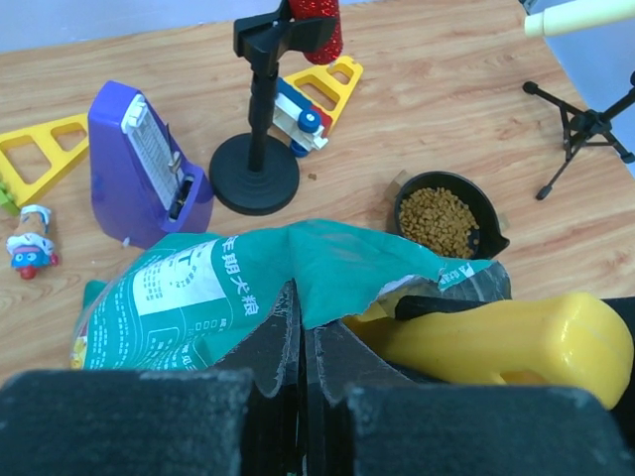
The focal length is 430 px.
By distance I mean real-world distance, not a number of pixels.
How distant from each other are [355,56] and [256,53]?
35.0 cm

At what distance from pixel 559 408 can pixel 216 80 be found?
0.602m

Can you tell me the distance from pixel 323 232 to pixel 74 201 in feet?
1.392

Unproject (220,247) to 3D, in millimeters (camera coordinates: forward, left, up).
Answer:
(168, 38, -4)

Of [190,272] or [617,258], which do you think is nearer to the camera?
[190,272]

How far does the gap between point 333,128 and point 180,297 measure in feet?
1.459

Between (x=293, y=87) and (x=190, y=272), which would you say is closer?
(x=190, y=272)

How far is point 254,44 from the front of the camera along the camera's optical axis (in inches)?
12.55

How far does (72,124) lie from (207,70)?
18.5cm

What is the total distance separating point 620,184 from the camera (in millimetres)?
633

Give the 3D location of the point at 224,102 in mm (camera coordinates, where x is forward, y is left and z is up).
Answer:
(561, 122, 178)

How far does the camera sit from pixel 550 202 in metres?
0.597

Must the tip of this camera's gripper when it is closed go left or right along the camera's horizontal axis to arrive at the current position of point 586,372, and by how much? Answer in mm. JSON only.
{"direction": "right", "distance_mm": 61}

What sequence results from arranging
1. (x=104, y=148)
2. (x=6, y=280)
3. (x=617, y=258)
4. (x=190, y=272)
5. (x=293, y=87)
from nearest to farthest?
1. (x=190, y=272)
2. (x=104, y=148)
3. (x=6, y=280)
4. (x=293, y=87)
5. (x=617, y=258)

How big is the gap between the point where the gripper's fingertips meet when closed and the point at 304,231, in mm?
22

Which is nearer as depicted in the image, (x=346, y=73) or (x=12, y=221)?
(x=12, y=221)

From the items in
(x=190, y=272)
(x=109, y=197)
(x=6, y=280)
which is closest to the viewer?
(x=190, y=272)

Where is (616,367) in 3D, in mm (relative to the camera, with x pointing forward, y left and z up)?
(91, -63, -28)

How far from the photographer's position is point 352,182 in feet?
1.811

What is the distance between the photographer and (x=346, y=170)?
0.557 m

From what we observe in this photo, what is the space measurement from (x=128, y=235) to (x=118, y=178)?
110 mm

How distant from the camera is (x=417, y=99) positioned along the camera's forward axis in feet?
2.040

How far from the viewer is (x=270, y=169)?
51.8 cm

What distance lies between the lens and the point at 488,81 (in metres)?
0.660

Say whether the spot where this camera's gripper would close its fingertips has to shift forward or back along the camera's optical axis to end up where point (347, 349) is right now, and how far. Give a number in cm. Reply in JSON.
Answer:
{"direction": "back", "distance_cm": 6.0}

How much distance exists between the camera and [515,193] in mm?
592

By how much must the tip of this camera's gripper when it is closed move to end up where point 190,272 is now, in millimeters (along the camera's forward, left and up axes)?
(25, 47, 5)
